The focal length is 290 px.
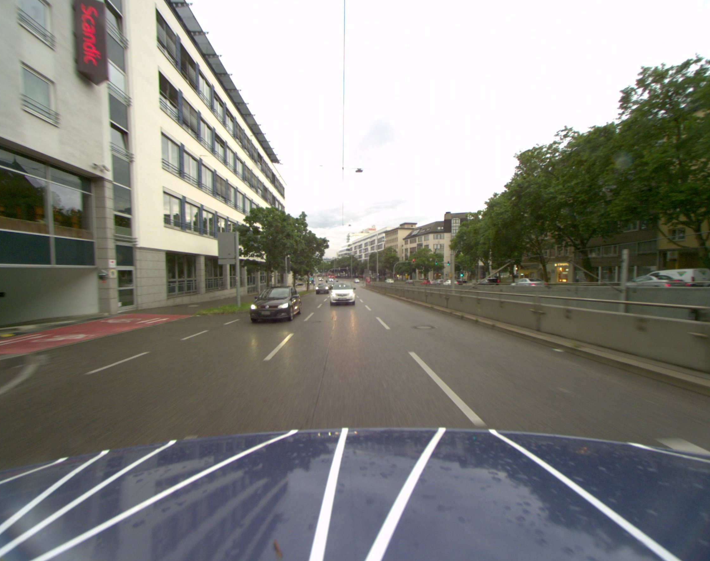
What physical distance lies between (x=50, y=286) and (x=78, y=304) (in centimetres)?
148

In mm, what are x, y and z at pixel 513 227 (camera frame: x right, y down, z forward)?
(24448, -8038, 45262)

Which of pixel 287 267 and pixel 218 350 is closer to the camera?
pixel 218 350

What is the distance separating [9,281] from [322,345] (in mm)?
16239

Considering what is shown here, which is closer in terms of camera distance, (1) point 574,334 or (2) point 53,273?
(1) point 574,334

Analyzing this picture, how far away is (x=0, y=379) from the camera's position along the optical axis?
4.97 metres

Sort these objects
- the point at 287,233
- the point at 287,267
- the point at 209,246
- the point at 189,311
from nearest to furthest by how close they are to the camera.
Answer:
1. the point at 189,311
2. the point at 287,233
3. the point at 209,246
4. the point at 287,267

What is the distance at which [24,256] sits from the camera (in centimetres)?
988

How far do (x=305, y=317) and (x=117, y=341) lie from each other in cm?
720

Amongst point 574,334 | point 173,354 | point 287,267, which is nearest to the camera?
point 574,334

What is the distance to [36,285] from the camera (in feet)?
42.3

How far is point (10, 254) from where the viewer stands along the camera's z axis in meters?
9.48

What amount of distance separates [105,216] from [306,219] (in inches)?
877

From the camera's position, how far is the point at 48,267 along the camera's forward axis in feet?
35.1

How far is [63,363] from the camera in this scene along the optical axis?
19.9 ft

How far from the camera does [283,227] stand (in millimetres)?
19257

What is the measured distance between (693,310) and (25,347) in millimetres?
23071

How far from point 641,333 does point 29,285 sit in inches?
847

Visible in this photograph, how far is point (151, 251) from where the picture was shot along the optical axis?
15.8 metres

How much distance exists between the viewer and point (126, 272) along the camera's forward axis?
14358 mm

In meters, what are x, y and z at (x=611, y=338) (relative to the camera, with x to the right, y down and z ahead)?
(4.75, 1.08, 5.48)

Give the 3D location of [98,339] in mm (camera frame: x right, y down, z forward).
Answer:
(-7920, 1803, 8558)

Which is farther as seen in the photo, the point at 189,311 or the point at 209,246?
the point at 209,246
